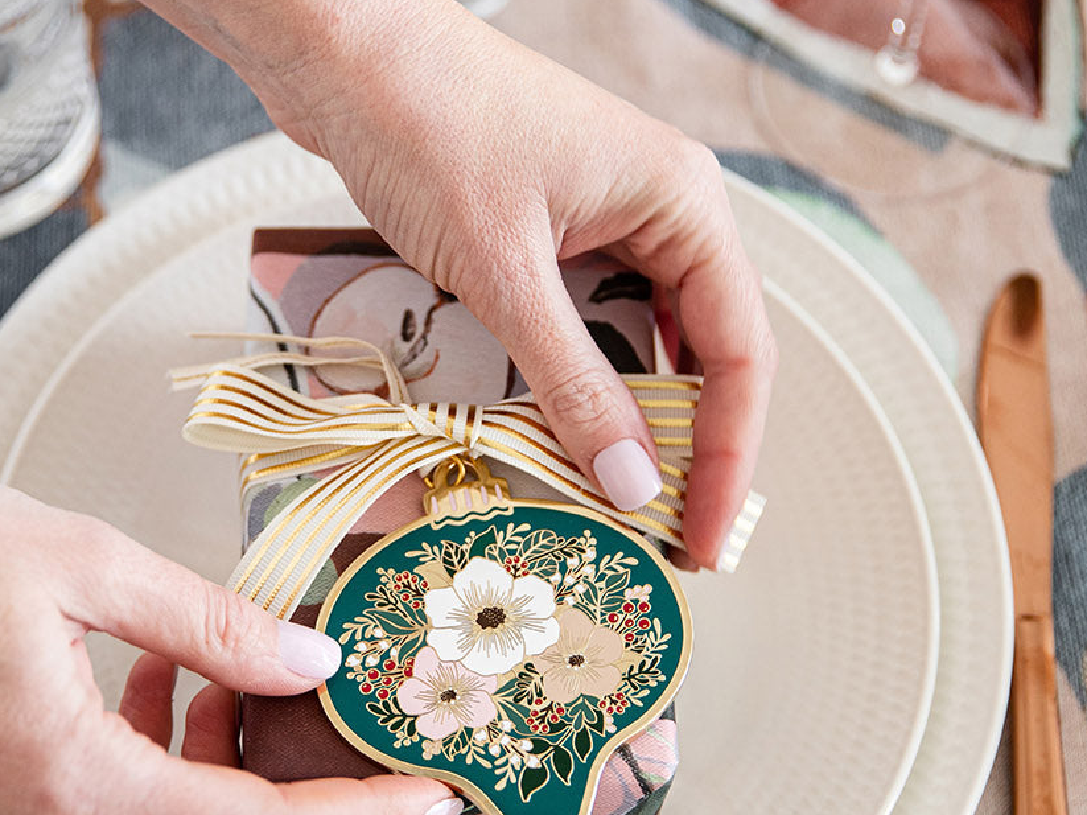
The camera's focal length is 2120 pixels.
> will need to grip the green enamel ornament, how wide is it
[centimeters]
7.9
